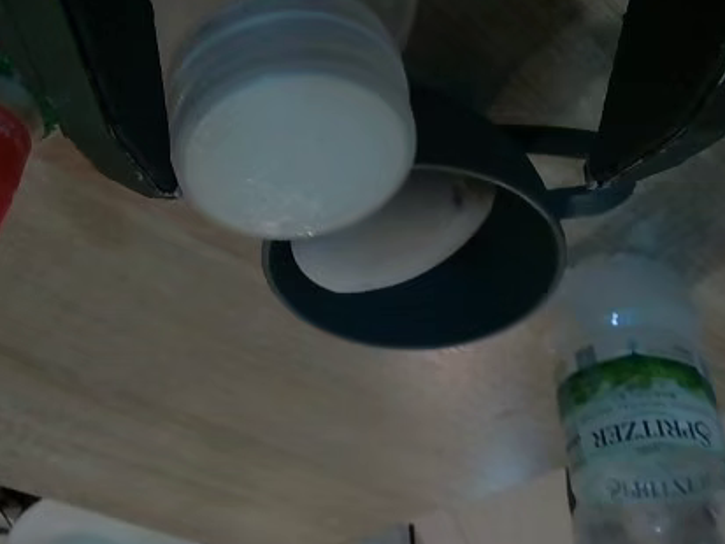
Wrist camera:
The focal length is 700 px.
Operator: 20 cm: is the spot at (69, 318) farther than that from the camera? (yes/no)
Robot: Yes.
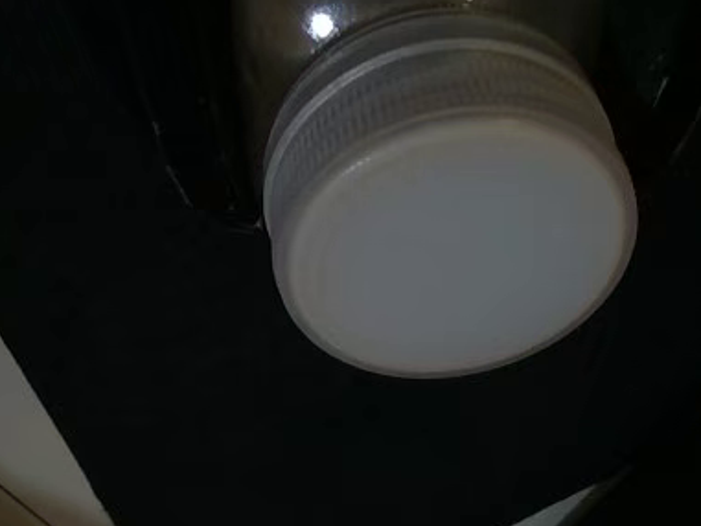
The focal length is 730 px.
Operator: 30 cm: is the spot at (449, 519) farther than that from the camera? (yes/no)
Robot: Yes.
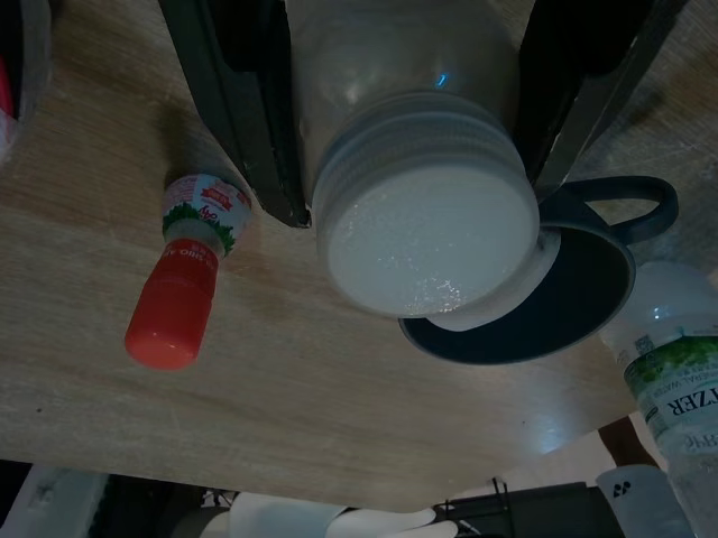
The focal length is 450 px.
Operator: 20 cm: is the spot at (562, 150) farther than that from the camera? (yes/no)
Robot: No.
